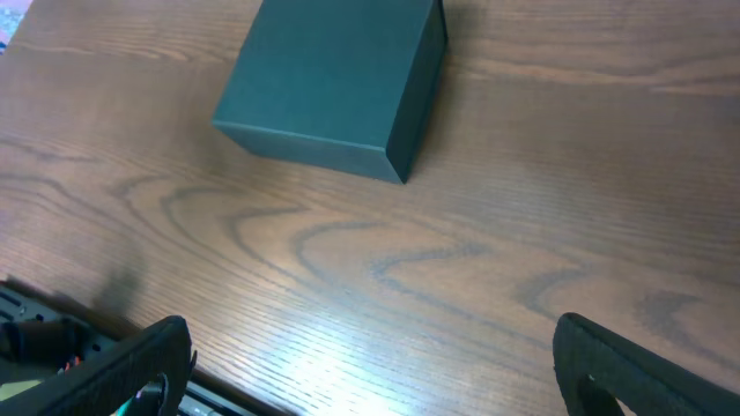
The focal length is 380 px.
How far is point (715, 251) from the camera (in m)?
0.29
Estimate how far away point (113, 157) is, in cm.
54.8
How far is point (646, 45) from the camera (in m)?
0.35
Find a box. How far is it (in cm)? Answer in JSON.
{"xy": [325, 105], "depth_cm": 34.8}
